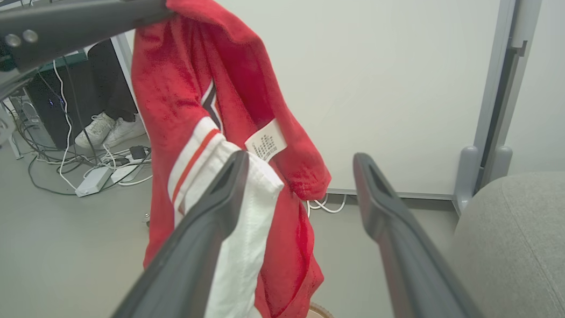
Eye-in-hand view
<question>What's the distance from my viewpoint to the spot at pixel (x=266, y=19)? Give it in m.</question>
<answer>About 0.635m.</answer>
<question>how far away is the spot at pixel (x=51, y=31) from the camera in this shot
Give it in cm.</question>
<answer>Looks like 10.6cm.</answer>
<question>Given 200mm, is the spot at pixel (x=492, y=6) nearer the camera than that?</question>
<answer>No</answer>
